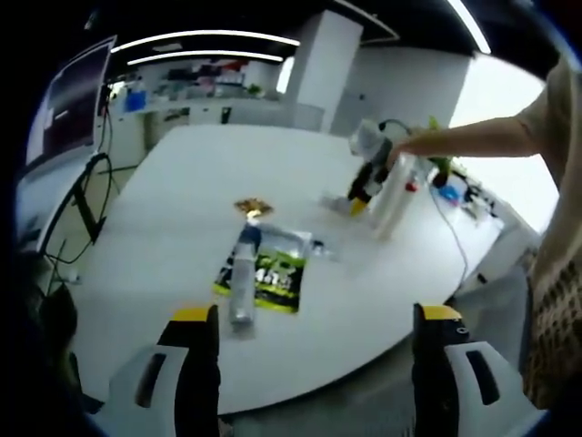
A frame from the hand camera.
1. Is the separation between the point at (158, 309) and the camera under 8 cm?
No.
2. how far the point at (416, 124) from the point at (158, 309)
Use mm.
2969 mm.
